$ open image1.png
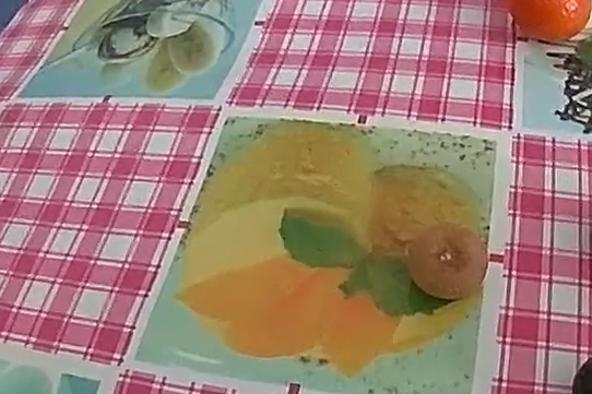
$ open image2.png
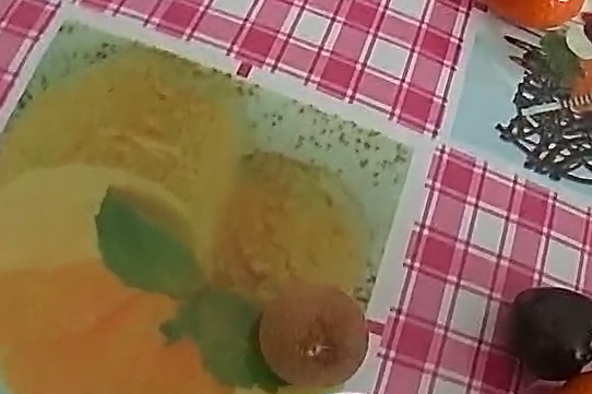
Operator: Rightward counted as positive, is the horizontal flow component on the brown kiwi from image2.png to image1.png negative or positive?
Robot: positive
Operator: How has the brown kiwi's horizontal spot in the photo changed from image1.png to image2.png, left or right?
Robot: left
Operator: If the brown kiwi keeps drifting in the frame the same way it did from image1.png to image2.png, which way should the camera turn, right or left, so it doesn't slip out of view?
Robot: left
